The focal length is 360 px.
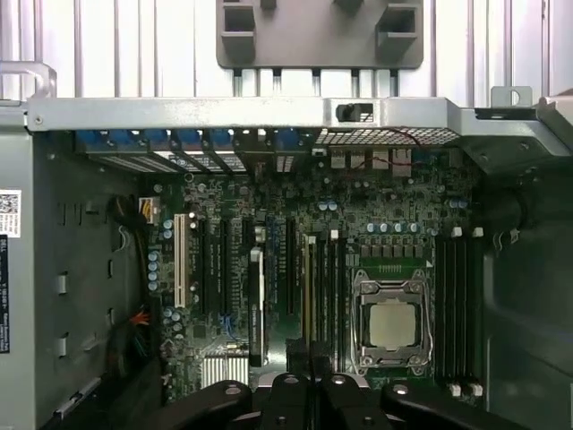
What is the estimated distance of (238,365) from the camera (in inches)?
12.99

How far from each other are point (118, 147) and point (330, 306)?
0.740 feet

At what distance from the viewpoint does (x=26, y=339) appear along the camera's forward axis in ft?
0.624

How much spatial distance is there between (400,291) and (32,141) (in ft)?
1.003

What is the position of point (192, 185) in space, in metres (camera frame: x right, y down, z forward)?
(-0.087, -0.033, 0.337)

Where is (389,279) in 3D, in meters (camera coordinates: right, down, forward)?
(0.100, 0.057, 0.338)

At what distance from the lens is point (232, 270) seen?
1.100 ft

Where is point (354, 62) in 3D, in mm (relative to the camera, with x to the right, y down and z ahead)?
(69, -158, 353)

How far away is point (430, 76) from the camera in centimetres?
36.0

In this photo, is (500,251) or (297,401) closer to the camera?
(297,401)

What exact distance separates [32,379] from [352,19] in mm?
388

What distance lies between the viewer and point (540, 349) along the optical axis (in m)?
0.267

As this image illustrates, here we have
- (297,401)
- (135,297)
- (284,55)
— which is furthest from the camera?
(284,55)

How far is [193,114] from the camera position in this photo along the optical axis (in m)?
0.186

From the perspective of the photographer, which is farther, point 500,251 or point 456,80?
point 456,80

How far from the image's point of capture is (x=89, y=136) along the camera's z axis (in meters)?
0.219

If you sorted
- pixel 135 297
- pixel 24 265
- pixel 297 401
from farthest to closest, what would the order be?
pixel 135 297
pixel 24 265
pixel 297 401

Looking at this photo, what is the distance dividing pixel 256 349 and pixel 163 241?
137mm

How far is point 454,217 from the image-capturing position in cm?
34.1

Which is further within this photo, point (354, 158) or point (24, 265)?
point (354, 158)

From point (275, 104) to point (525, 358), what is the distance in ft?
0.925

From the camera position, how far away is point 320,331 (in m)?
0.337

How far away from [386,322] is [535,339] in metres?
0.116
